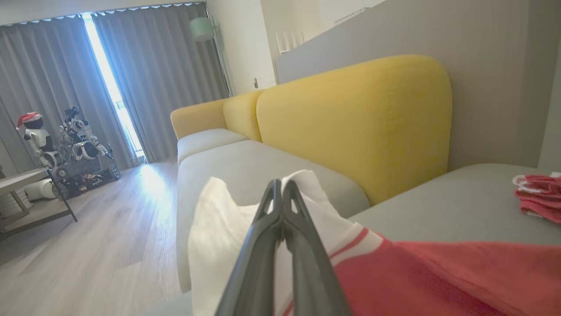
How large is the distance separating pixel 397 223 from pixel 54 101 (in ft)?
13.07

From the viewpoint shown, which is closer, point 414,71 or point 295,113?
point 414,71

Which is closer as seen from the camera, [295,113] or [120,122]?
[295,113]

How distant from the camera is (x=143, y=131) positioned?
314.8 centimetres

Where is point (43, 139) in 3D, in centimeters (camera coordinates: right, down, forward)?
(-288.2, -33.9, 246.4)

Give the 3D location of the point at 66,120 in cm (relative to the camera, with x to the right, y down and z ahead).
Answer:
(-263.5, -57.6, 252.5)

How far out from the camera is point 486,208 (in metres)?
0.37

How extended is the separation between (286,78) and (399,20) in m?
0.97

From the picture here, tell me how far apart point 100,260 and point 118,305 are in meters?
0.45

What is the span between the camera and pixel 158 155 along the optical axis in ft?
10.82

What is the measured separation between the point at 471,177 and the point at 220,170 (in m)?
0.87

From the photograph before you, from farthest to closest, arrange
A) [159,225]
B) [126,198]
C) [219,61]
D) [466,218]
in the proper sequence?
[219,61] → [126,198] → [159,225] → [466,218]

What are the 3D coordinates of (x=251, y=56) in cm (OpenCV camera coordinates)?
(-28.7, -110.5, 212.3)

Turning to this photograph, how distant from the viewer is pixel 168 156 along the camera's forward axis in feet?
11.01

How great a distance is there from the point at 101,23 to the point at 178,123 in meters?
1.75

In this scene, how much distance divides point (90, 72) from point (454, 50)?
3.83 metres

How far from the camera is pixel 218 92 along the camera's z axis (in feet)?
11.40

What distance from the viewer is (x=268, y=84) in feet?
6.41

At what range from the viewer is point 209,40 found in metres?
3.26

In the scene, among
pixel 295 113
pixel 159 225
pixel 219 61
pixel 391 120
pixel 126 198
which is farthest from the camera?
pixel 219 61

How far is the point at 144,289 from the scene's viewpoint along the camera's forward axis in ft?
2.84

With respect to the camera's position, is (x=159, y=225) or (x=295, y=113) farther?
(x=159, y=225)

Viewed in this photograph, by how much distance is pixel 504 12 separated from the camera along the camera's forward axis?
492 millimetres
